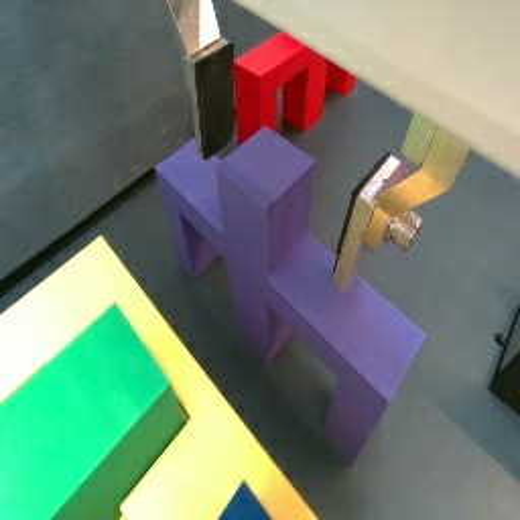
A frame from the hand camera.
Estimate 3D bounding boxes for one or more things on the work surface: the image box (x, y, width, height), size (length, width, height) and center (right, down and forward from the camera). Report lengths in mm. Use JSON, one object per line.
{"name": "purple block", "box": [156, 128, 269, 333], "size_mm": [150, 31, 100], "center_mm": [3, 4, 171]}

